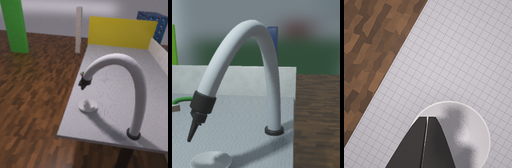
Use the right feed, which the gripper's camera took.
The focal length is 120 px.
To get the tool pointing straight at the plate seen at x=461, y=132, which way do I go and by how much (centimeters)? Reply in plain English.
The horizontal and vertical correction to target the plate seen at x=461, y=132 is 5.4 cm to the right and 11.1 cm down.
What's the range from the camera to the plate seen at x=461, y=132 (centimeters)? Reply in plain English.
The plate seen at x=461, y=132 is at a depth of 23.4 cm.
